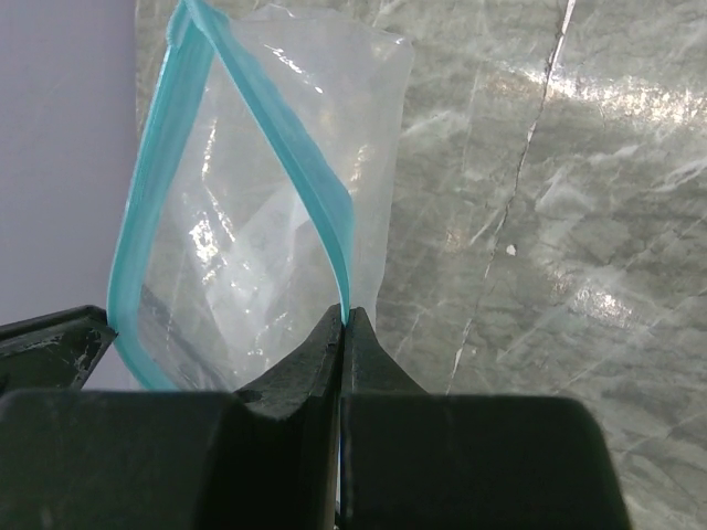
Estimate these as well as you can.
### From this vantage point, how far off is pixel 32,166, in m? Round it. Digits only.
0.51

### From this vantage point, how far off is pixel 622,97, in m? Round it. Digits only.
0.17

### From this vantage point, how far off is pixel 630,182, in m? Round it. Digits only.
0.17

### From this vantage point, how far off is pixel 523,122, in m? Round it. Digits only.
0.20

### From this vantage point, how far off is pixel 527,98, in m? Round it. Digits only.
0.20

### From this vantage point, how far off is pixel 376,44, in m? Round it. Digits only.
0.25

